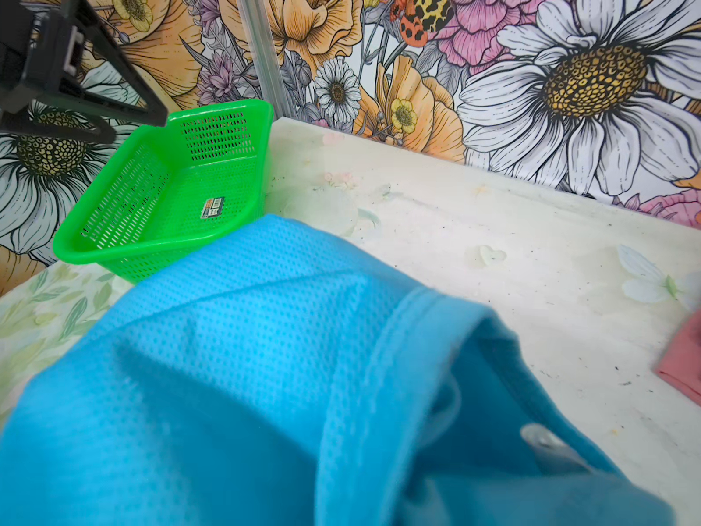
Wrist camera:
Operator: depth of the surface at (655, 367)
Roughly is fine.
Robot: 29 centimeters
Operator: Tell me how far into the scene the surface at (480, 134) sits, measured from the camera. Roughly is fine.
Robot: 53 centimeters
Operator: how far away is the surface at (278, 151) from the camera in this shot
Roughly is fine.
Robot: 65 centimeters
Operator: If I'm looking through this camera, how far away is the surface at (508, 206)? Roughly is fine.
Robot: 46 centimeters
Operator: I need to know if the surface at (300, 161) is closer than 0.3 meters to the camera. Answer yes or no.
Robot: no
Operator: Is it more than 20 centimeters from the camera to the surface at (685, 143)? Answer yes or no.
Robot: yes
